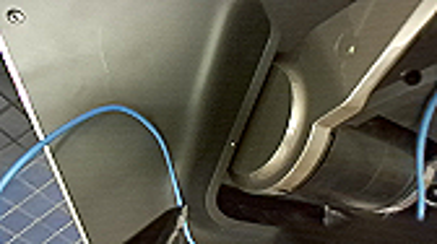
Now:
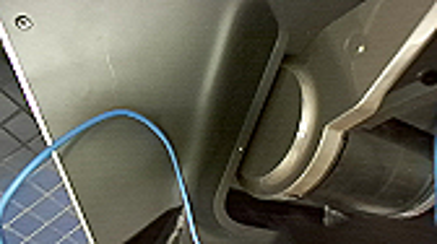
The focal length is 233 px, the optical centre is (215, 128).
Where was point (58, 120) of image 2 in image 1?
[50, 115]
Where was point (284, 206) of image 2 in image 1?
[275, 202]
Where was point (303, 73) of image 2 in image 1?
[292, 71]
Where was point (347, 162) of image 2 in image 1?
[334, 158]
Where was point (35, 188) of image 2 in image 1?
[25, 185]
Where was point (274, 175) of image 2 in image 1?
[264, 170]
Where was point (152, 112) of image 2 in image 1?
[144, 108]
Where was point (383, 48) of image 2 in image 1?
[369, 48]
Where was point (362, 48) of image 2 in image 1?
[352, 48]
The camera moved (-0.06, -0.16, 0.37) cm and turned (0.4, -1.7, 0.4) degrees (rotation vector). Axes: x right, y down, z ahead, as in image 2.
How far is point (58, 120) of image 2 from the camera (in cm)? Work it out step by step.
Same point in image 1: (50, 115)
Lens distortion: small
Without the rotation = (50, 115) rotated by (-0.4, 1.7, -0.4) degrees = (60, 118)
Shift in x = 60 - 58 = 2 px, too small to triangulate
Depth ≈ 17.6 cm
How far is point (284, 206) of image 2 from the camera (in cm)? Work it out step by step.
Same point in image 1: (275, 202)
Lens distortion: small
Without the rotation = (275, 202) rotated by (-0.4, 1.7, -0.4) degrees = (283, 204)
Shift in y = 204 - 206 = -2 px, too small to triangulate
Depth ≈ 28.8 cm
